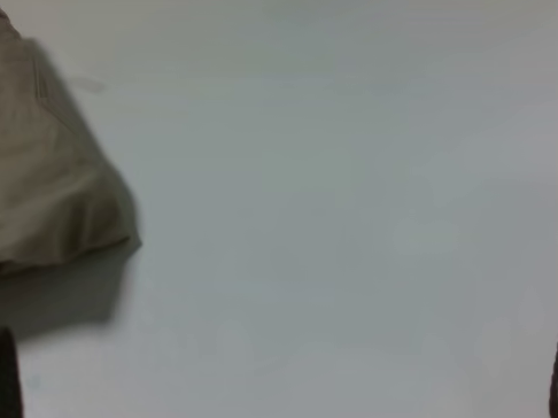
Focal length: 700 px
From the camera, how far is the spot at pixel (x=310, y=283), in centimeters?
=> 44.6 centimeters.
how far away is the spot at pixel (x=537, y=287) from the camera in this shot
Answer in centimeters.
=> 44.3 centimeters.
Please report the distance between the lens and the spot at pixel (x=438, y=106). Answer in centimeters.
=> 54.7 centimeters.
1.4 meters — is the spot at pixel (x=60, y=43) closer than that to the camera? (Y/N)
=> Y.
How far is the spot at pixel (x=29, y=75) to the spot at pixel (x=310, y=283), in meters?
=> 0.257 meters.
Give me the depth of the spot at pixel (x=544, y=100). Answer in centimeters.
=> 54.9 centimeters.
